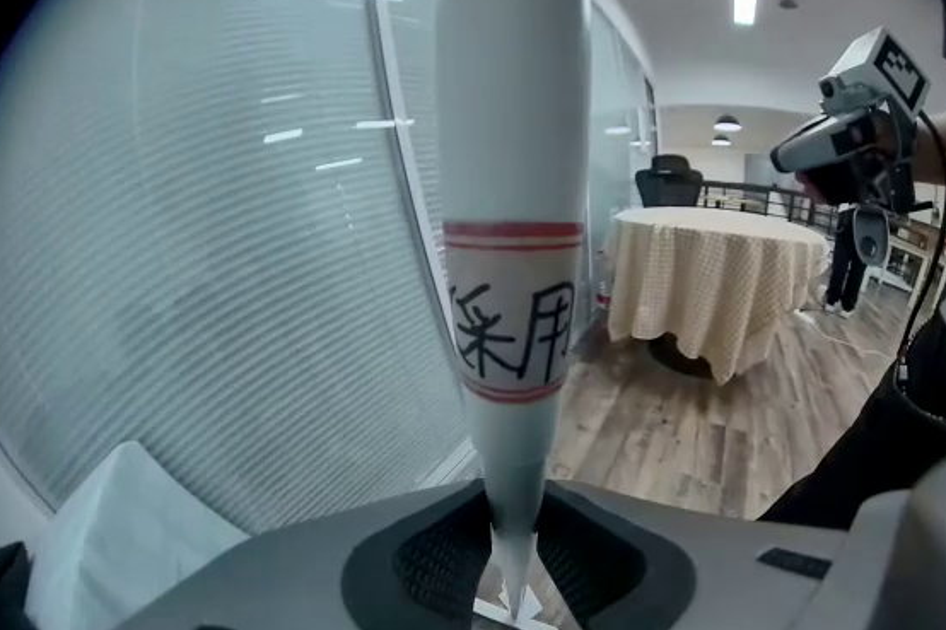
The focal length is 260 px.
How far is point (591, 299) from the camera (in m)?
1.66
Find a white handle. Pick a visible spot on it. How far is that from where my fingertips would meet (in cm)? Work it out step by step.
Where the fingertips would meet: at (529, 473), depth: about 11.0 cm
White handle: at (509, 265), depth: about 4.6 cm
Ahead = object depth - fingertip depth = 4.6 - 11.0 = -6.4 cm
Right of the fingertips: about -0.8 cm
Down from the fingertips: about -7.0 cm
Total distance = sqrt(ahead^2 + right^2 + down^2) = sqrt((-6.4)^2 + (-0.8)^2 + (-7.0)^2) = 9.5 cm
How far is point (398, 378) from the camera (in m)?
0.68
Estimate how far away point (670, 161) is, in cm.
141.9
